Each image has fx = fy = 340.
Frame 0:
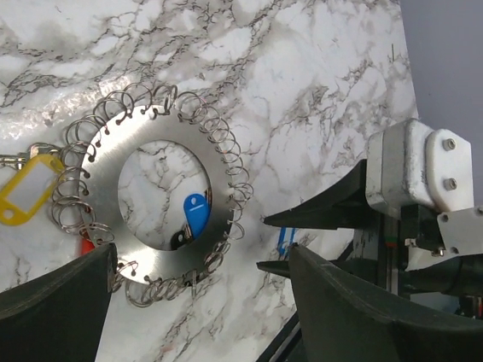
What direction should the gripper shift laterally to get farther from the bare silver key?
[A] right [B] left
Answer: A
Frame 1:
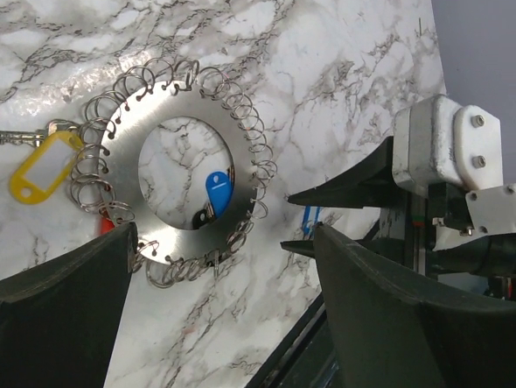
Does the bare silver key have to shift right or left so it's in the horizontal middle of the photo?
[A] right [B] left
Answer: A
